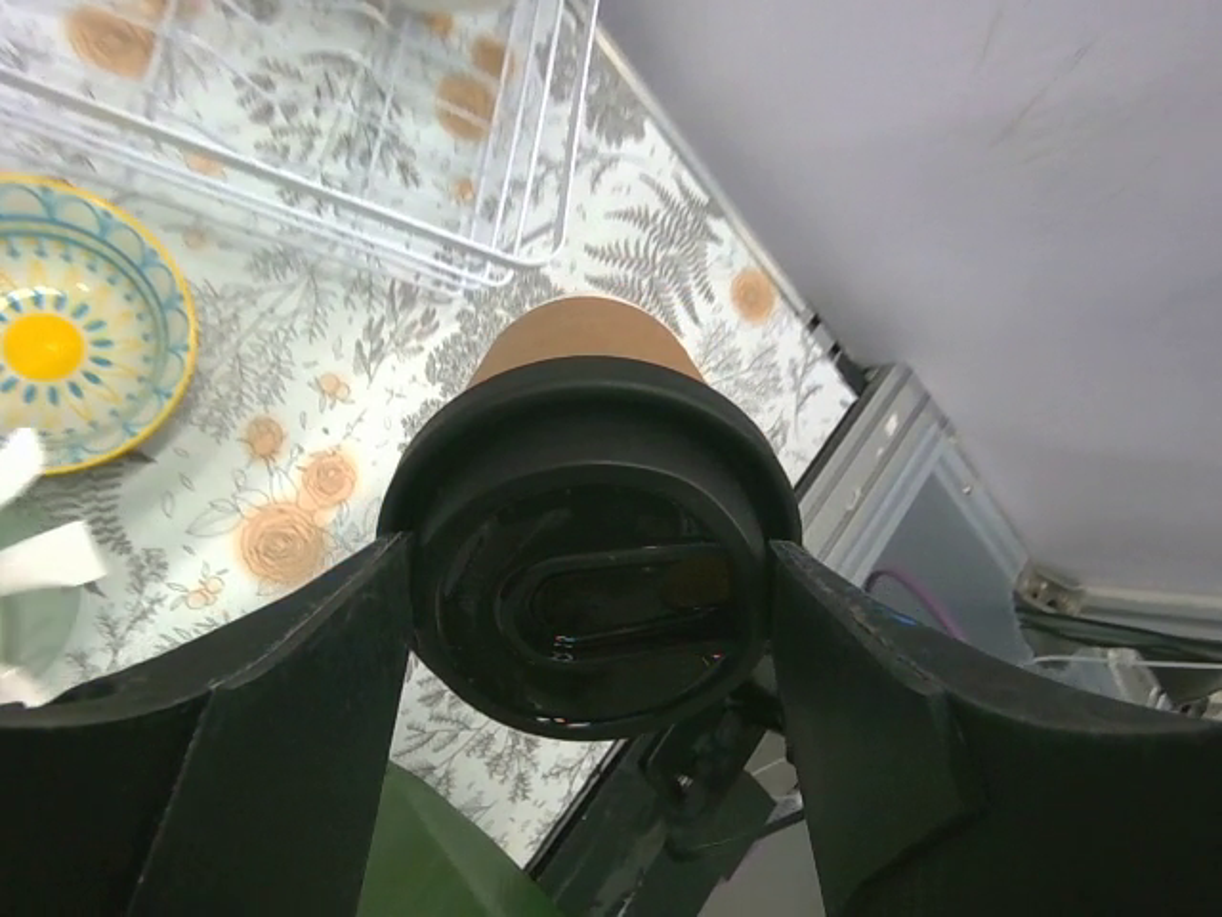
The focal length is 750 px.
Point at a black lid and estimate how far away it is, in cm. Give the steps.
Location: (592, 505)
Endpoints: (413, 604), (788, 485)
Span in pixels = sqrt((788 - 413)^2 + (604 - 485)^2) = 393 px
Actual span: about 7.6 cm
Distance from the camera = focal length * actual span / span in pixels = 750 * 7.6 / 393 = 14.5 cm
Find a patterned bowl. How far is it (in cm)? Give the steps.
Location: (96, 300)
Endpoints: (98, 199), (98, 463)
Span in pixels = 463 - 199 = 264 px
Actual span: about 11.3 cm
Distance from the camera = focal length * actual span / span in pixels = 750 * 11.3 / 264 = 32.1 cm
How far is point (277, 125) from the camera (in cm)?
40.2
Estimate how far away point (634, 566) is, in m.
0.14
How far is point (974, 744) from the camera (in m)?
0.07
